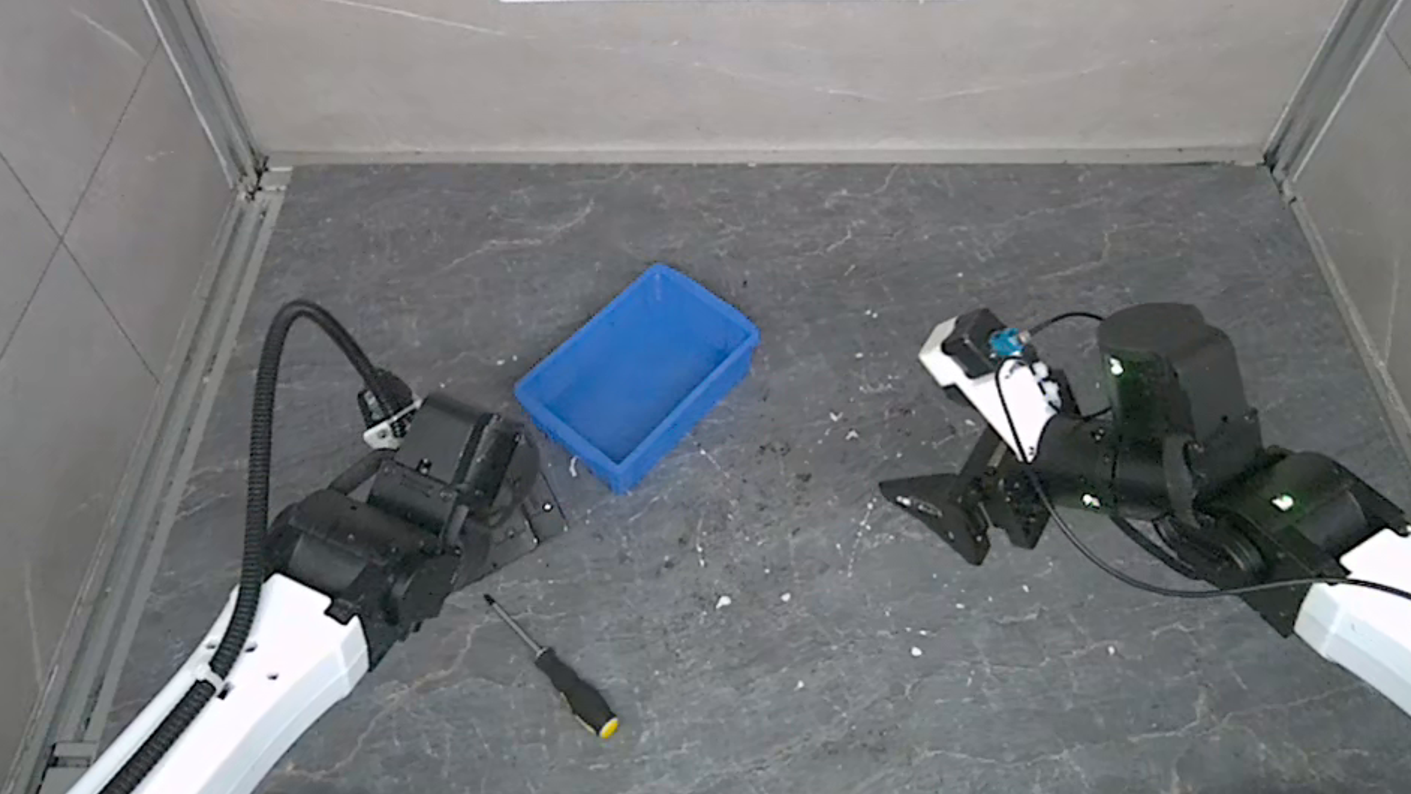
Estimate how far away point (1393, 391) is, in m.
1.107
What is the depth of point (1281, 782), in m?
0.820
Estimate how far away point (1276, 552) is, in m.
0.533
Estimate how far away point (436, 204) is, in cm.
119.3
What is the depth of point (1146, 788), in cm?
81.9
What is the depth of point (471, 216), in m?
1.185
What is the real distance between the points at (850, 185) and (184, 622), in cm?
76.9
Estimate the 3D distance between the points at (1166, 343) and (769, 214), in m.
0.642
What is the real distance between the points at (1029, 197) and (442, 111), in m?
0.662
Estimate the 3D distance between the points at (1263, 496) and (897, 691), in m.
0.404
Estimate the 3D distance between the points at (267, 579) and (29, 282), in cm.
53.0
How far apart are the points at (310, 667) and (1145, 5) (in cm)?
98.2
